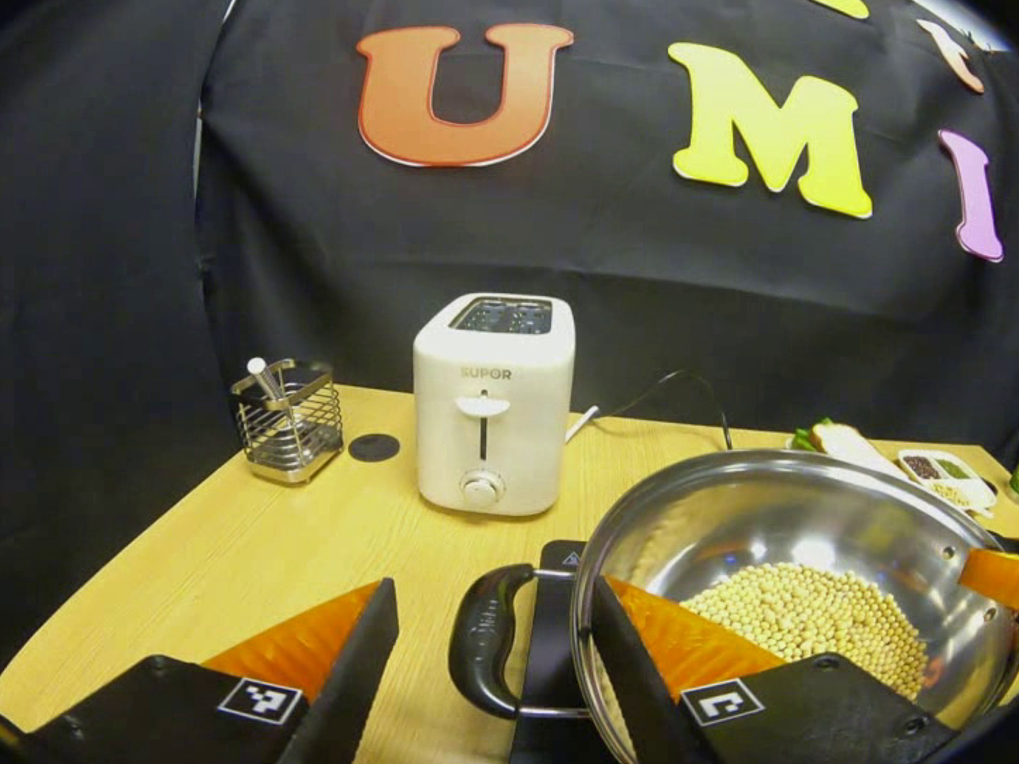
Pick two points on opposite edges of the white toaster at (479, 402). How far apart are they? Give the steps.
Real size ≈ 10.8 cm
Opposite edges: (414, 397), (569, 409)
Size in pixels = √((569 - 414)² + (409 - 397)²) = 155 px
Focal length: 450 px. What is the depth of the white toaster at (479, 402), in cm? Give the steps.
Depth = focal length × real size / size in pixels = 450 × 10.8 / 155 = 31.4 cm
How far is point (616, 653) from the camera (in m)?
0.106
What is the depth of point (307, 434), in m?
0.350
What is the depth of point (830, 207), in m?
0.480
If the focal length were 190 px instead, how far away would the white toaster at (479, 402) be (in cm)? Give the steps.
Depth = focal length × real size / size in pixels = 190 × 10.8 / 155 = 13.2 cm
